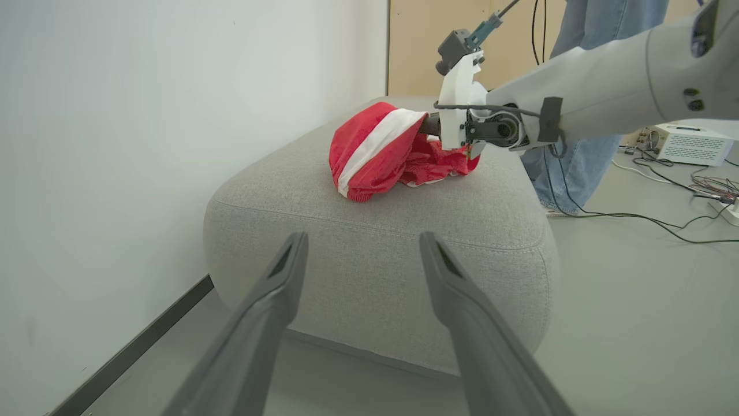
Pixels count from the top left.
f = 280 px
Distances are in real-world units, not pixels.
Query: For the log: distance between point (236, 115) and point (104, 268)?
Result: 0.451 meters
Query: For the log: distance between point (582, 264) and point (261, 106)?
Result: 1.035 meters
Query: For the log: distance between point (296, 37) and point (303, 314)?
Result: 0.850 meters
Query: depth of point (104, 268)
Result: 0.495 meters
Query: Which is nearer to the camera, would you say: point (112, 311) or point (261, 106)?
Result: Point (112, 311)
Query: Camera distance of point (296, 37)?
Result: 0.869 meters
